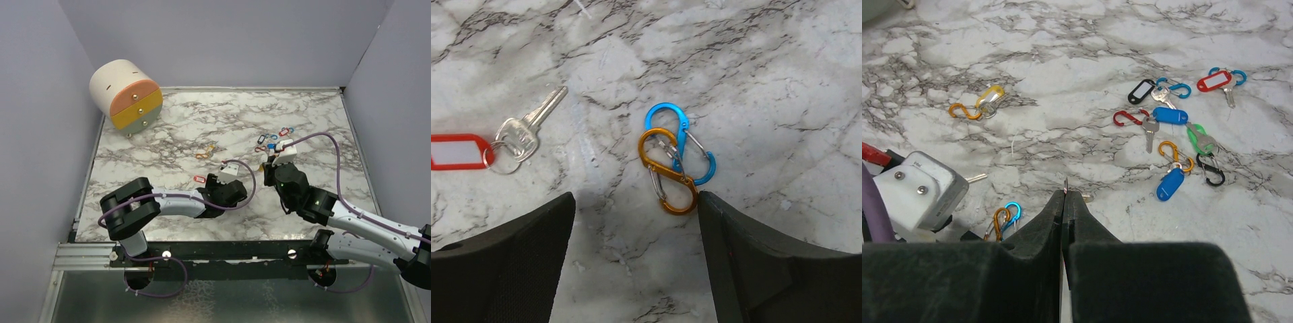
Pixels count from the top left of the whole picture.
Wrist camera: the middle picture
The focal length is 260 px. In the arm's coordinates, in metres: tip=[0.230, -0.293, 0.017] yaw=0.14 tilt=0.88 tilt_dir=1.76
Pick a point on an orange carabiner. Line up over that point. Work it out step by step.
Orange carabiner: pixel (667, 172)
Spot straight below the gripper: (636, 196)
Offset right in the image: about 0.017 m
Offset up in the image: about 0.014 m
Image right, in the arm's axes = (cos(yaw), sin(yaw)) = (cos(0.14), sin(0.14)) = (0.990, 0.140)
Image up, in the arm's axes = (-sin(yaw), cos(yaw)) = (-0.140, 0.990)
Move = offset right * image right + offset up * image up = 0.017 * (0.990, 0.140) + 0.014 * (-0.140, 0.990) = (0.015, 0.016) m
Goal = tip + move = (0.230, -0.293) + (0.015, 0.016) = (0.245, -0.277) m
Distance to move = sqrt(0.015^2 + 0.016^2) = 0.022 m
Already lined up (within 0.02 m)? 0.022 >= 0.02, so no
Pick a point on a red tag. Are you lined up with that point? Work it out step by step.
Red tag: pixel (458, 151)
Spot straight below the gripper: (636, 196)
Offset right in the image: about -0.103 m
Offset up in the image: about 0.027 m
Image right, in the arm's axes = (cos(yaw), sin(yaw)) = (cos(0.14), sin(0.14)) = (0.990, 0.140)
Image up, in the arm's axes = (-sin(yaw), cos(yaw)) = (-0.140, 0.990)
Move = offset right * image right + offset up * image up = -0.103 * (0.990, 0.140) + 0.027 * (-0.140, 0.990) = (-0.106, 0.012) m
Goal = tip + move = (0.230, -0.293) + (-0.106, 0.012) = (0.124, -0.281) m
Distance to move = sqrt((-0.106)^2 + 0.012^2) = 0.107 m
Lined up (within 0.02 m)? 0.107 >= 0.02, so no
